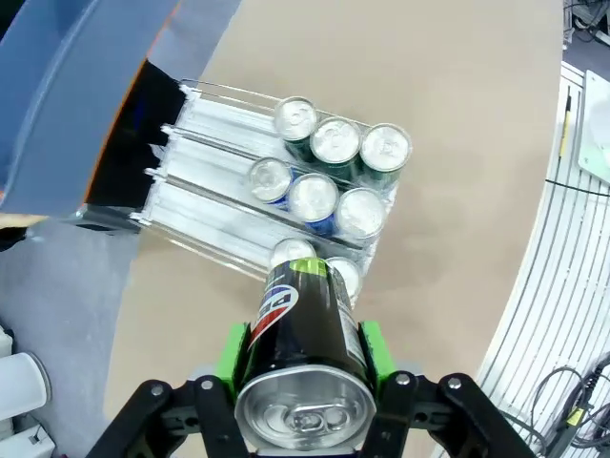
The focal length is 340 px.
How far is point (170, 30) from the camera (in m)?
1.63
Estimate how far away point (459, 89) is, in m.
0.47
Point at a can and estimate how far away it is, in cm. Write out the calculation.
Pixel: (295, 114)
Edge pixels: (276, 127), (314, 130)
Size in the image = √((314 - 276)² + (130 - 127)²) = 38 px
Physical size ≈ 4.3 cm
Depth = focal length · physical size / size in the image = 340 · 4.3 / 38 = 38.5 cm
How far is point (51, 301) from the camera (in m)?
1.66
